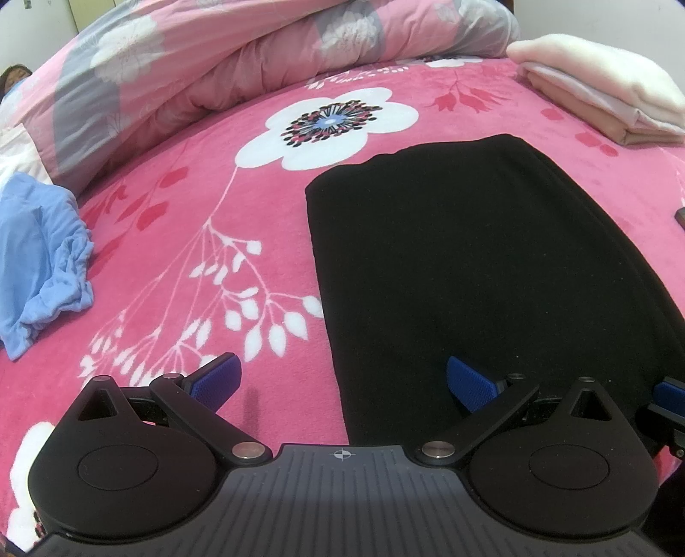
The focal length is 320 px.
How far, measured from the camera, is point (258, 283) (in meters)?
0.22

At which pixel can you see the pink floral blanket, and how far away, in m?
(180, 240), 0.279 m

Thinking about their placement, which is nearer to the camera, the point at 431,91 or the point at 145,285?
the point at 145,285

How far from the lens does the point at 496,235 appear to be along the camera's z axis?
185 millimetres

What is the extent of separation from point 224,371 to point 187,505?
0.265 ft

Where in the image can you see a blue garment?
(39, 262)

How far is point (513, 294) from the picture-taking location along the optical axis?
0.511 ft

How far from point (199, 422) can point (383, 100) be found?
46.7cm

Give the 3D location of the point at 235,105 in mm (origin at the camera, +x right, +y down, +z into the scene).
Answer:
(-208, -339, 527)

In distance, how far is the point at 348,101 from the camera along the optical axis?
433mm

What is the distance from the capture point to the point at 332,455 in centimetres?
6.1

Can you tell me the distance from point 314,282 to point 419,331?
0.08 m

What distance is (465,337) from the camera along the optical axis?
14.9cm

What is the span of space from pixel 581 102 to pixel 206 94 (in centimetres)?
62.8

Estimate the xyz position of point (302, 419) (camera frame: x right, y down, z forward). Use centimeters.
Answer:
(-2.1, 6.9, 14.8)

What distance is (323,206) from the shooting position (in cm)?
23.6

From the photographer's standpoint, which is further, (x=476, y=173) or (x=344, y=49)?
(x=344, y=49)

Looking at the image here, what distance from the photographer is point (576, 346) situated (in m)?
0.13
